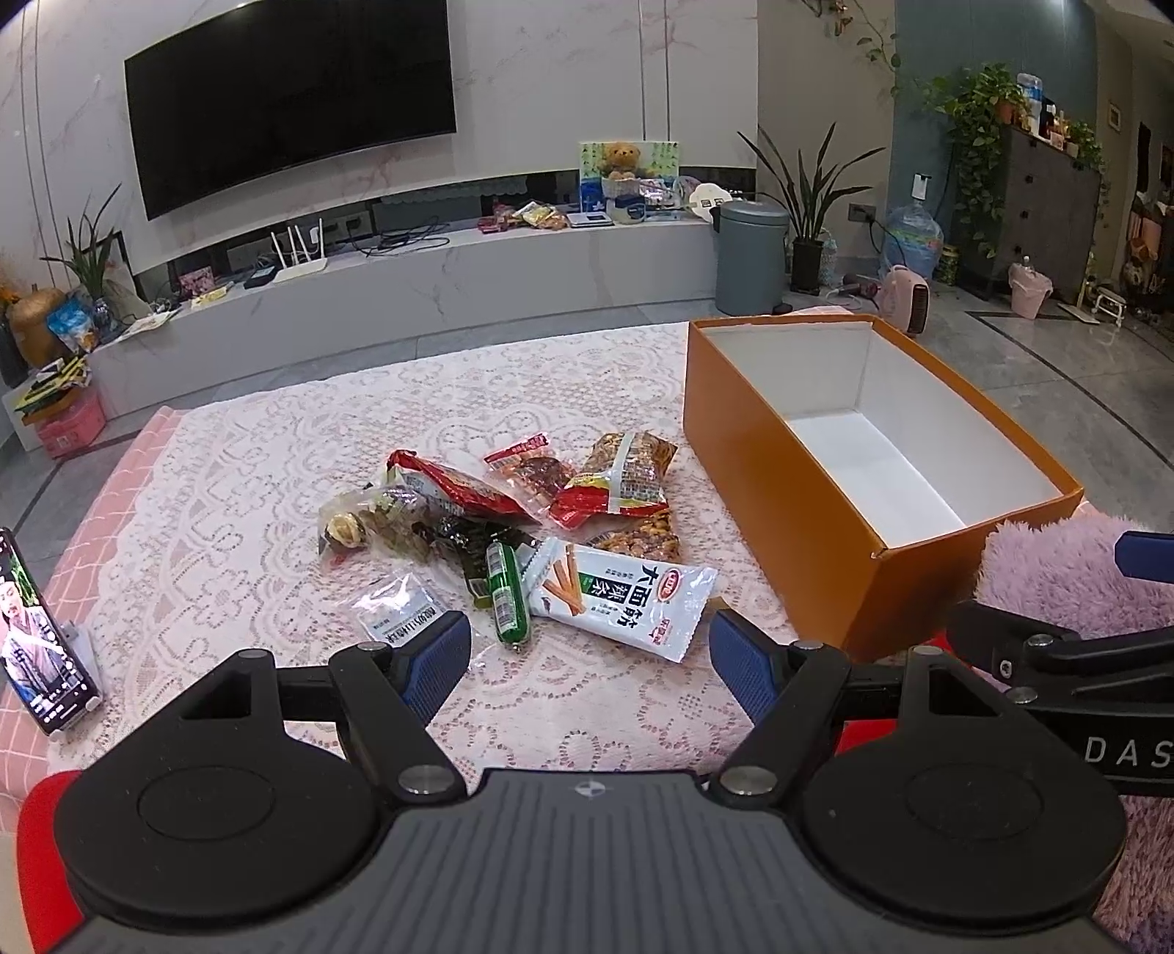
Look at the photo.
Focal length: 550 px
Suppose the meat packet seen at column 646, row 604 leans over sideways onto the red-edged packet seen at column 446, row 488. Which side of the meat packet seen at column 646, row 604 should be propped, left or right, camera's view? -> left
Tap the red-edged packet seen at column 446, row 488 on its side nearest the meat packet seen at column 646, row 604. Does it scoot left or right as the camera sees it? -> left
